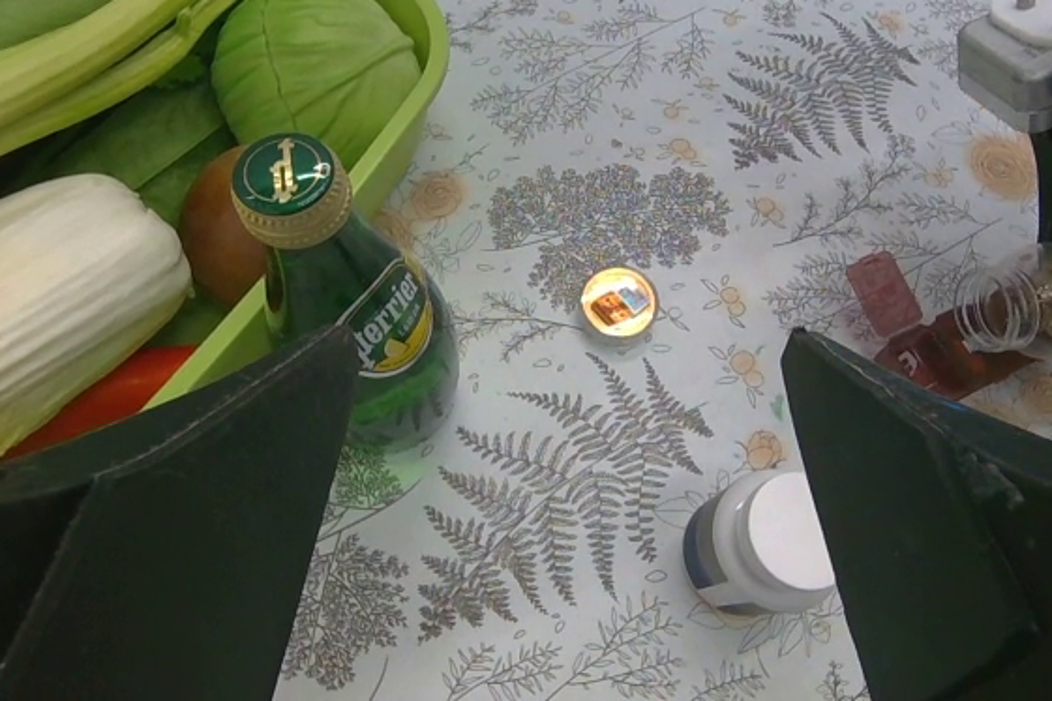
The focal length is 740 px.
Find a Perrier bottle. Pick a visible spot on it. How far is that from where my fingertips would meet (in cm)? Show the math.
Where the fingertips would meet: at (571, 346), depth ≈ 14.9 cm
Perrier bottle: at (336, 270), depth ≈ 21.0 cm
Forward = object depth − fingertip depth = 21.0 − 14.9 = 6.1 cm
Right of the fingertips ≈ -6.8 cm
Down from the fingertips ≈ -1.4 cm
Straight-line distance = √(forward² + right² + down²) = √(6.1² + (-6.8)² + (-1.4)²) = 9.2 cm
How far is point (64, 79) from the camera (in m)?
0.275
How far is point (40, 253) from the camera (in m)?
0.258
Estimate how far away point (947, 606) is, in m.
0.085
